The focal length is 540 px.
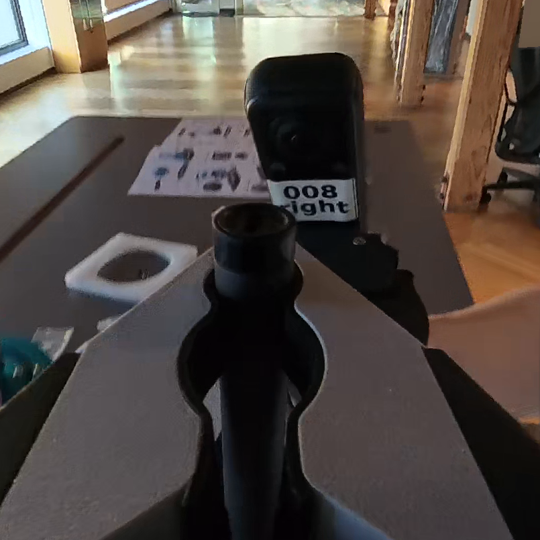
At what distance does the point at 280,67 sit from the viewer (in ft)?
0.67

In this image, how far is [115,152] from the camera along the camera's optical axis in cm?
103.3

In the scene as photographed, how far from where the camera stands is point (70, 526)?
0.07 meters

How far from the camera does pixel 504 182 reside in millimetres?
3284

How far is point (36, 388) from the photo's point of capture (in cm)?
8.6

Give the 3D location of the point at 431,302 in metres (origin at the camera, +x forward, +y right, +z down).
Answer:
(0.603, 0.179, 0.038)

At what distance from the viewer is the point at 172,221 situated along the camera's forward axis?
2.553 feet

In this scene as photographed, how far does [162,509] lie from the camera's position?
67 millimetres

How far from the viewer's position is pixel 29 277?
0.65 metres

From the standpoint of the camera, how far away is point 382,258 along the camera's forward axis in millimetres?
240

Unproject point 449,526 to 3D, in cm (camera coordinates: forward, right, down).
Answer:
(6.5, 2.2, 3.2)

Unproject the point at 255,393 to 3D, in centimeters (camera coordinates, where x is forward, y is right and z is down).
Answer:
(11.9, -0.3, 2.8)
